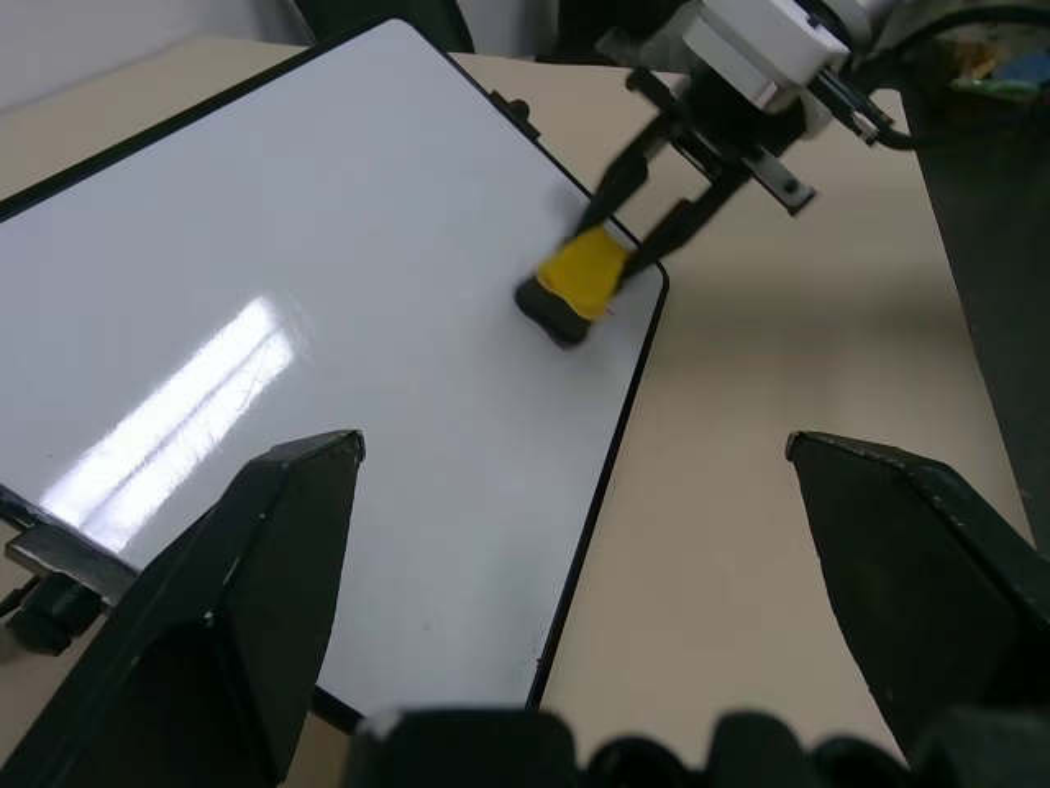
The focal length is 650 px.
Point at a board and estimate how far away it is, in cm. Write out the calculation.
Pixel: (330, 296)
Edge pixels: (73, 179), (597, 498)
Apparent span = sqrt((597 - 73)^2 + (498 - 179)^2) = 613 px
Real span: about 19.8 cm
Depth = focal length * real span / apparent span = 650 * 19.8 / 613 = 21.0 cm
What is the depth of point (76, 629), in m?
0.132
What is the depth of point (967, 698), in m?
0.064
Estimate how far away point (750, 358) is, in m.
0.320
